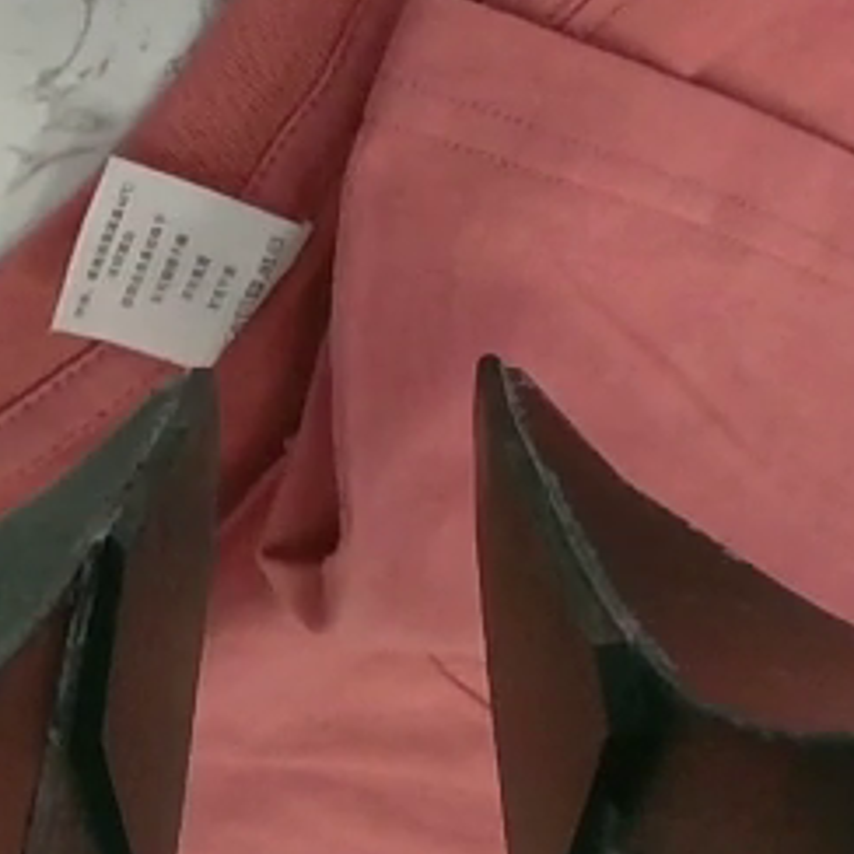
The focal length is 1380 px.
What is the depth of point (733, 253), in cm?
23.0
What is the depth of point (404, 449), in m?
0.20
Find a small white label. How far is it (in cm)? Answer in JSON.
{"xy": [176, 253], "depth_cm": 19.7}
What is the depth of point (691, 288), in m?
0.23
